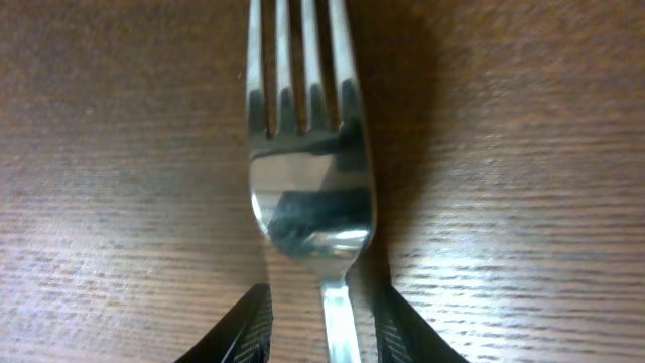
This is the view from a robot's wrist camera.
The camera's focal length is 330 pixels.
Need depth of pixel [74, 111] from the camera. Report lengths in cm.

Approx. 8.9 centimetres.

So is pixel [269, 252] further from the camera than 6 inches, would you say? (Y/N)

N.

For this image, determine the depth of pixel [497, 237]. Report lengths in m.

Approx. 0.086 metres.

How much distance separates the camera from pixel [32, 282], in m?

Approx. 0.113 metres.

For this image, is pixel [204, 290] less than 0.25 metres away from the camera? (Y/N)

Y.

